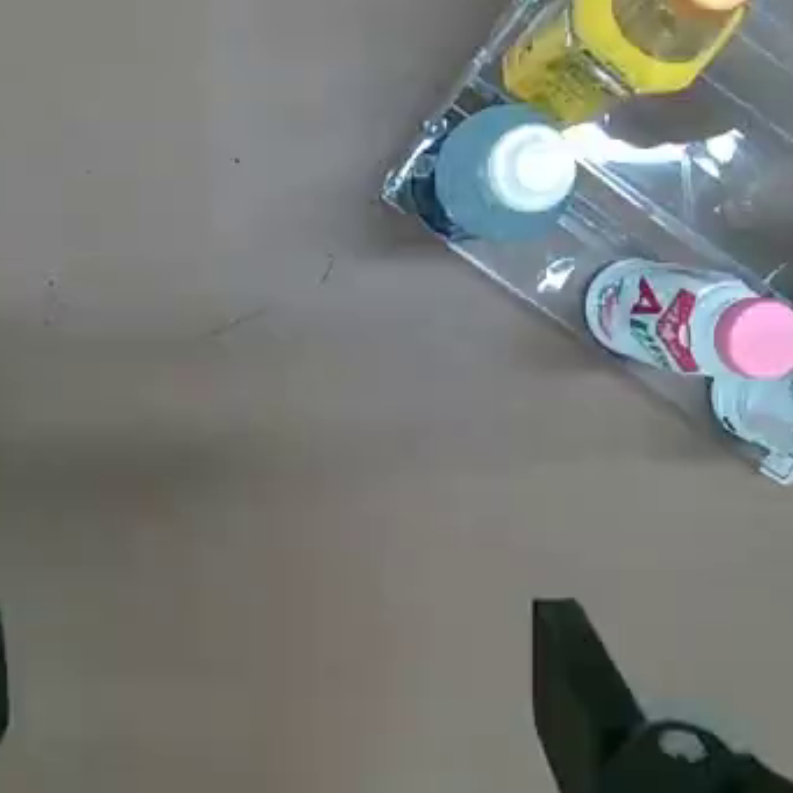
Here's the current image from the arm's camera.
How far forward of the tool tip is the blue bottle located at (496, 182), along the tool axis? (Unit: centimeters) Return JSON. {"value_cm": 26.5}
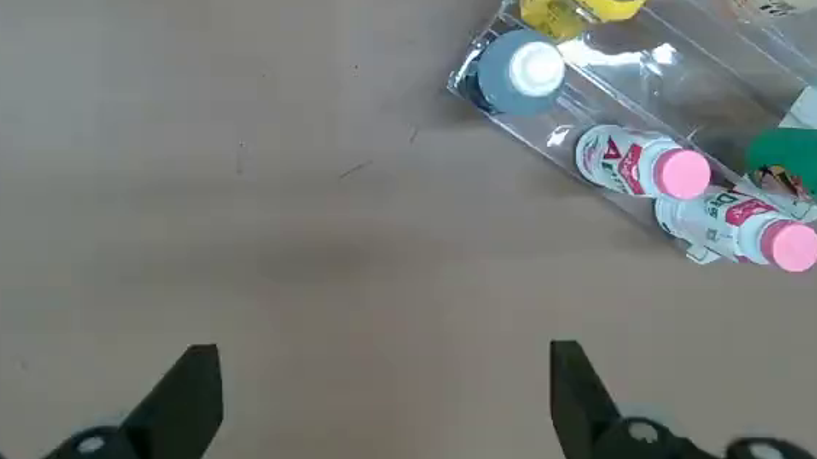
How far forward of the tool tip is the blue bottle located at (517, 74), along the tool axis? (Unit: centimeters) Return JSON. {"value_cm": 26.2}
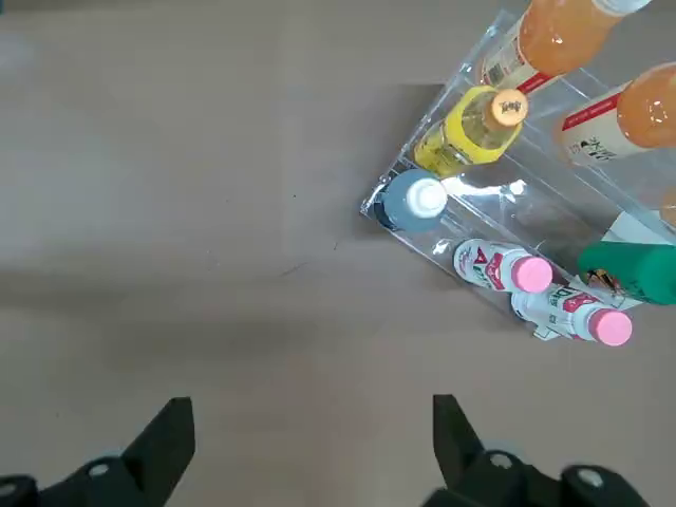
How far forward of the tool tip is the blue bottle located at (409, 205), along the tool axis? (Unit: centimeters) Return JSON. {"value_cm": 26.6}
